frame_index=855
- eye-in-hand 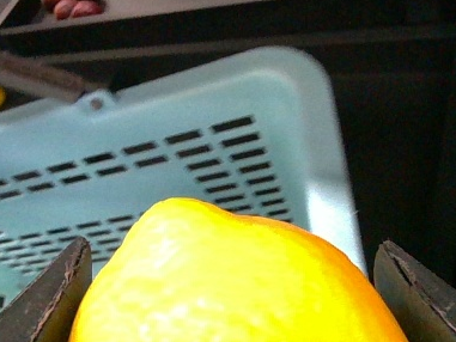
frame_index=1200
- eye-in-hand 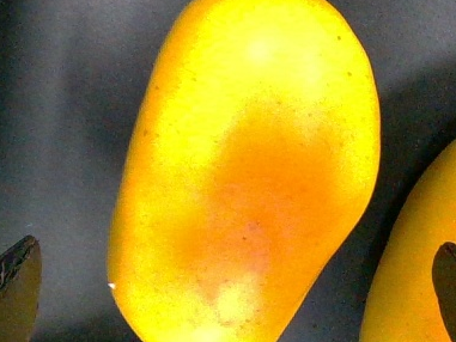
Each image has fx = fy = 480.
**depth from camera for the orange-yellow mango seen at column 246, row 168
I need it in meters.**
0.108 m

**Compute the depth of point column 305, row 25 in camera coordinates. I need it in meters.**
0.104 m

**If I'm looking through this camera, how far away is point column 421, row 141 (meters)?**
0.158 m

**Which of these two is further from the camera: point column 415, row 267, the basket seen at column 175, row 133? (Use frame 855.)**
The basket seen at column 175, row 133

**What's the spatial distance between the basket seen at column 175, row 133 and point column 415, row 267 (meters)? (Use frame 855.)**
0.204 m

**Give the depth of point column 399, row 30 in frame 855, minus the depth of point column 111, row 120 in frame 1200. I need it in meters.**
0.522 m

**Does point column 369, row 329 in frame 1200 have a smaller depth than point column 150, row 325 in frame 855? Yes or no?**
No

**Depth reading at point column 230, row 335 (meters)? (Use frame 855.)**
0.067 m

